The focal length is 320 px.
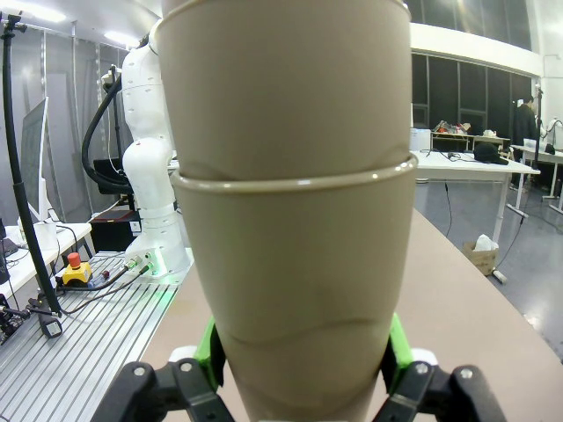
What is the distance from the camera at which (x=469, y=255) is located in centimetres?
213.2

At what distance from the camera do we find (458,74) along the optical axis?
5.307 metres

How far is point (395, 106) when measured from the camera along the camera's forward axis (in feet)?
0.215

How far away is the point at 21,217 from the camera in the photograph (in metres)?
0.461

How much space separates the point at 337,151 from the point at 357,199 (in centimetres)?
1.2

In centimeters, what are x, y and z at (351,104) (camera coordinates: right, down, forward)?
(1.4, -2.4, 6.0)

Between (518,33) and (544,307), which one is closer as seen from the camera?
(544,307)

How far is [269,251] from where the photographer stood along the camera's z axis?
0.072 m

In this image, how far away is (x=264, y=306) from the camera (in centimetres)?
8.0

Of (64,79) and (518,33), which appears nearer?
(64,79)

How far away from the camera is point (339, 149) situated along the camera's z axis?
0.063m

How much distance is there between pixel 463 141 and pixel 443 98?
1.025 meters

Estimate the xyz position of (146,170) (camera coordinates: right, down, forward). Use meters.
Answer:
(-0.344, -0.131, 0.743)

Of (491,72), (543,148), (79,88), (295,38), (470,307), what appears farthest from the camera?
(491,72)

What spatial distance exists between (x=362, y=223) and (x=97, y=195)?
4884 mm

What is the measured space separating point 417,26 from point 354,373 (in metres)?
6.772

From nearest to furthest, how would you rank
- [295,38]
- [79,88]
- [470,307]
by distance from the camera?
1. [295,38]
2. [470,307]
3. [79,88]

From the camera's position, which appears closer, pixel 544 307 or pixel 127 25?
pixel 544 307

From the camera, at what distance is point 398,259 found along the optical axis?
83 millimetres

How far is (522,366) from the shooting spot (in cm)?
30.8

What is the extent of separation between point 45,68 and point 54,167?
121.9cm

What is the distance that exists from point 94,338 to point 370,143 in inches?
30.08

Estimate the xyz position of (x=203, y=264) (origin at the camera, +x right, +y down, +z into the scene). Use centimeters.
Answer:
(-2.1, 1.1, 8.4)
